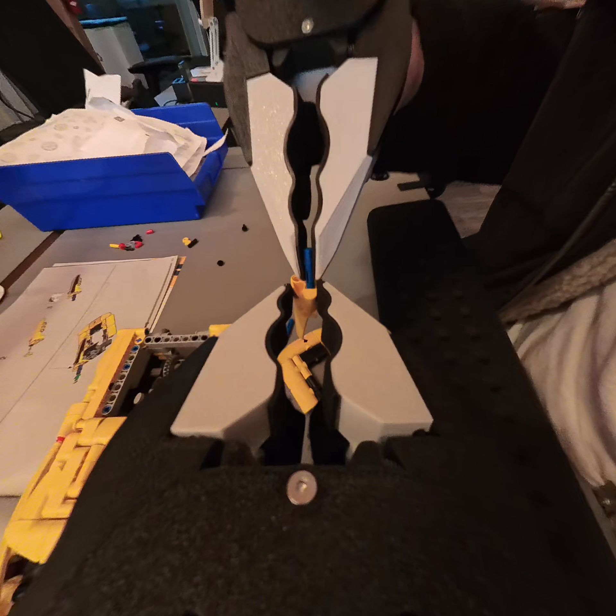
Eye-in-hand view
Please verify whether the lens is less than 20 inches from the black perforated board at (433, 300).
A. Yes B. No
A
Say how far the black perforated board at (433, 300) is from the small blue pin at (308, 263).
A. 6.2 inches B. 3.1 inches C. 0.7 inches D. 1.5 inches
A
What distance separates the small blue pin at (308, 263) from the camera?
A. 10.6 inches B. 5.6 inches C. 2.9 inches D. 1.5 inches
B
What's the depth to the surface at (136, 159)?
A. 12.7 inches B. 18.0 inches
A
